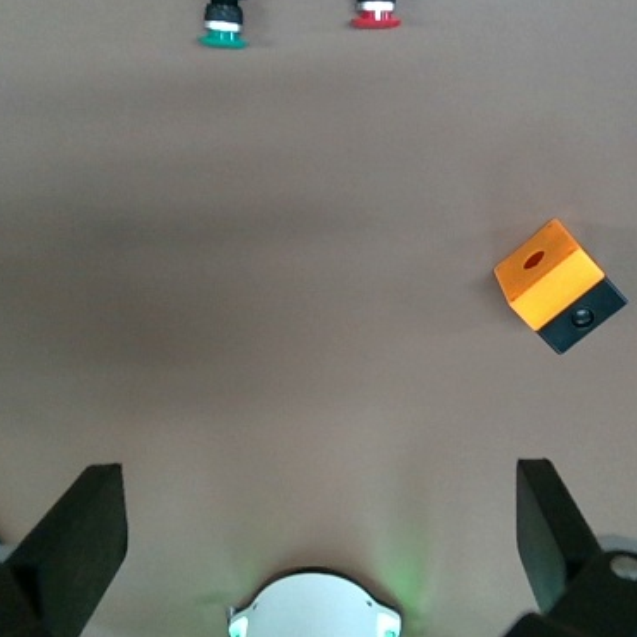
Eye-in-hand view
Q1. Can you tell how far the block at (555, 286) is from the camera? Reply in plain English.
A1. Somewhere near 52.3 centimeters.

Q2. The gripper needs to line up with the block at (555, 286); what side-to-side move does that take? Reply in plain English.
A2. 16.3 centimeters to the right.

